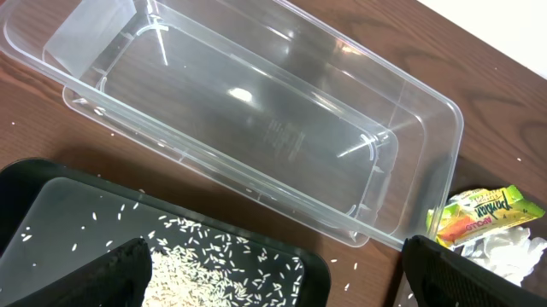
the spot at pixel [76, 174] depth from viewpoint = 0.236m
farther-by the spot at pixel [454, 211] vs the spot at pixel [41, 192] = 0.078m
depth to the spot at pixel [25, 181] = 0.220m
